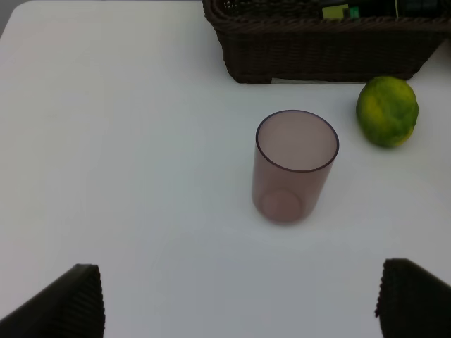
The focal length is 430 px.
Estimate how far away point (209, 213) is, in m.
0.414
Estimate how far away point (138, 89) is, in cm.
52.2
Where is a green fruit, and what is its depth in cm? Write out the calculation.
Position in the image: (387, 111)
Opposite edges: (376, 145), (397, 78)
Size in the image = sqrt((397 - 376)**2 + (145 - 78)**2) = 70 px
Real size ~ 7.2 cm
Distance from the camera = focal length * real size / size in the image = 430 * 7.2 / 70 = 44.2 cm
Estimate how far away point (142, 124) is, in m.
0.485
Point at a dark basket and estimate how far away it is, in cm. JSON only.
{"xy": [316, 57], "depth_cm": 48.7}
